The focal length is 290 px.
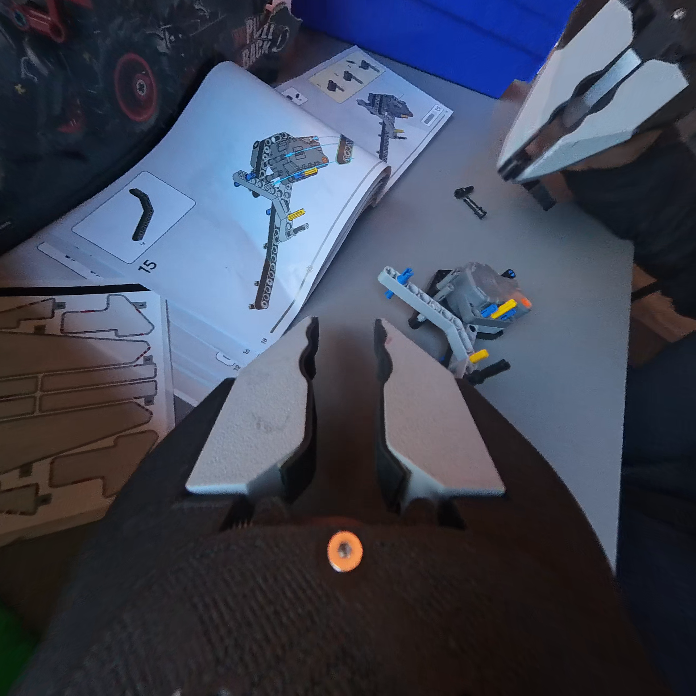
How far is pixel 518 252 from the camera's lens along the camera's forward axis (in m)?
0.264

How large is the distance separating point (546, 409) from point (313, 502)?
17.2 centimetres

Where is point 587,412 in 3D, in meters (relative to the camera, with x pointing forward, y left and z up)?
(0.216, -0.177, -0.048)

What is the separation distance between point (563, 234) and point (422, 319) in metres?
0.237

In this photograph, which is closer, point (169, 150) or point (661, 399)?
point (169, 150)

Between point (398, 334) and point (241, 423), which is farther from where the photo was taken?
point (398, 334)

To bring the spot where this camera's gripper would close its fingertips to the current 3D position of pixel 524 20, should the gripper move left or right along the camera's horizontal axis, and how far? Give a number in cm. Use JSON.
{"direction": "right", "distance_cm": 18.0}

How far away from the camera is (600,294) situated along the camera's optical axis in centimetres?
27.8

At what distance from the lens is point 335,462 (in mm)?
150

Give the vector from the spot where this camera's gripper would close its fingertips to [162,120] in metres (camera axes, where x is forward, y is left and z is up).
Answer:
(0.022, 0.110, 0.121)

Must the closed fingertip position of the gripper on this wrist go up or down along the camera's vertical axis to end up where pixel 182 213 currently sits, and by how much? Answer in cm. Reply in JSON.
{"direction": "up", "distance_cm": 6.3}

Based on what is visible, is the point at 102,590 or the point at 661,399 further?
the point at 661,399

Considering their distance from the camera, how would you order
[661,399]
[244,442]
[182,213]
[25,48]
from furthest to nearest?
1. [661,399]
2. [182,213]
3. [25,48]
4. [244,442]

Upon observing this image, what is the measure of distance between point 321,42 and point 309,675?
0.440 m

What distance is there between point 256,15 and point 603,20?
0.208 metres

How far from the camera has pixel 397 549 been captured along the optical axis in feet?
0.165

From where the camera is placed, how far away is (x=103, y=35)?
0.417 ft

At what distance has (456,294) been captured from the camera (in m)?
0.188

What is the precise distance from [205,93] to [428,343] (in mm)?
210

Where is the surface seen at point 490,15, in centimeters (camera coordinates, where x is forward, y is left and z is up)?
(29.4, -14.4, 33.5)

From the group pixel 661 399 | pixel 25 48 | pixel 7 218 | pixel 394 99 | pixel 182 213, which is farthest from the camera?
pixel 394 99

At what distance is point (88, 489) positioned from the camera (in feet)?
0.385

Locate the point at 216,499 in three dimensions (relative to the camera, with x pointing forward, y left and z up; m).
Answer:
(0.062, 0.028, -0.032)

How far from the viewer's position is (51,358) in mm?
129

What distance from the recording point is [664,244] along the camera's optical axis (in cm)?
32.4

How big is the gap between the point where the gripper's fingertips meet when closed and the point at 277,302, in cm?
4.6

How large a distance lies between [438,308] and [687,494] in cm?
20.6
